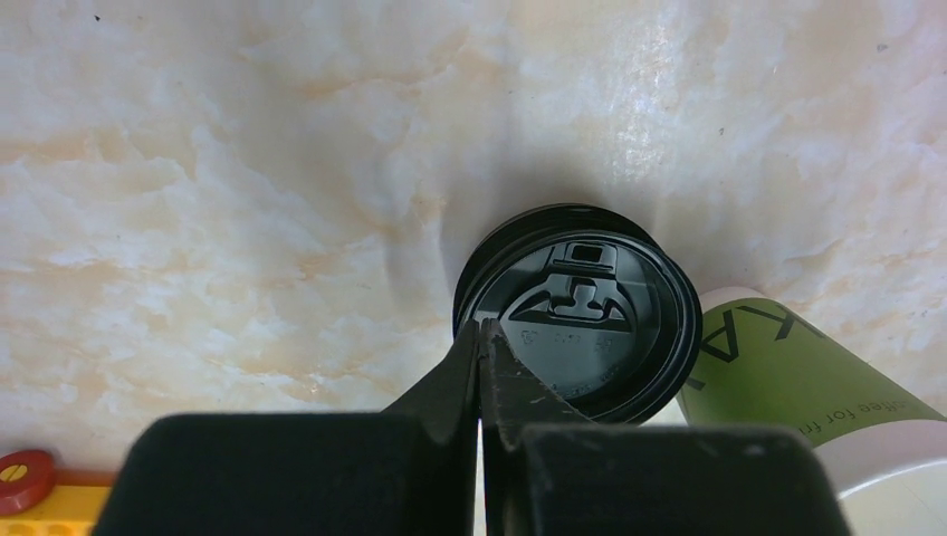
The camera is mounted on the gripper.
**Right or left: which way to slide the gripper toward the green paper cup near (774, 376)?**
Right

**Left/right offset of the black lid near (570, 274) with respect to the end effector?**
Right by 3.0 cm

**How deep is the black lid near (570, 274) relative to the fingertips, in the gripper's pointing direction?**
Approximately 2.3 cm

